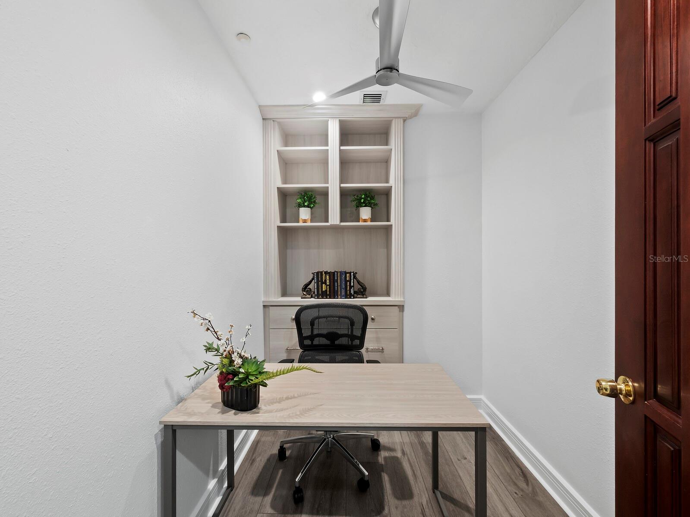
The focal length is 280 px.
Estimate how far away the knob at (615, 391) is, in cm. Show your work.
Edge pixels: (595, 380), (635, 394)
Physical size ≈ 11.6 cm
Size in the image = √((635 - 595)² + (394 - 380)²) = 42 px
Depth = focal length · physical size / size in the image = 280 · 11.6 / 42 = 77.3 cm
